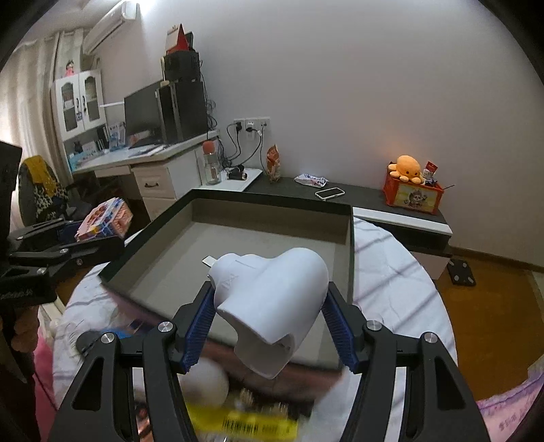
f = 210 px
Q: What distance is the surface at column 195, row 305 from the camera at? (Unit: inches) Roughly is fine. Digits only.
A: 3
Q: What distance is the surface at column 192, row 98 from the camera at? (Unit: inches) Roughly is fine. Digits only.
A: 39
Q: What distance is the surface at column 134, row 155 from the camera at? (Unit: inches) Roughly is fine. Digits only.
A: 38
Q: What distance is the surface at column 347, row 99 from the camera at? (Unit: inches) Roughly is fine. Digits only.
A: 36
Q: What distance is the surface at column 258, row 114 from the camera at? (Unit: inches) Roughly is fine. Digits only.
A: 44
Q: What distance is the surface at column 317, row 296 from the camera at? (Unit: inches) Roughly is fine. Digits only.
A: 4
